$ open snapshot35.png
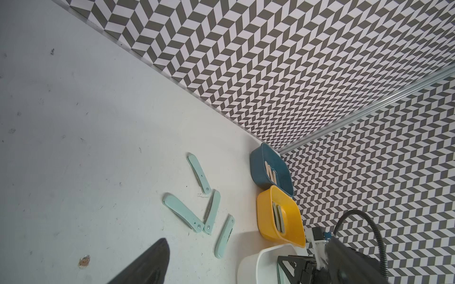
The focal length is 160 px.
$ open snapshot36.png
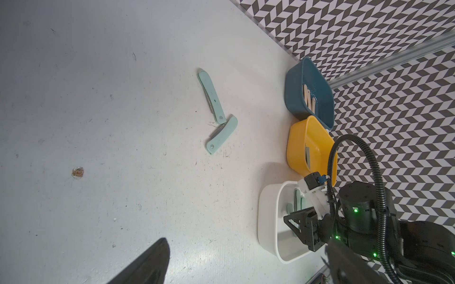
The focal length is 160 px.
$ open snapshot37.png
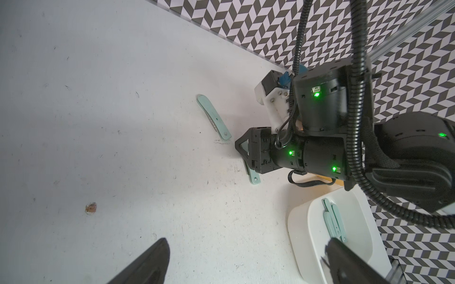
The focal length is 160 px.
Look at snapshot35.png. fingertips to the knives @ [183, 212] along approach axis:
6.6 inches.
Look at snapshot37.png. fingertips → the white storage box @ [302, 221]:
10.2 inches.
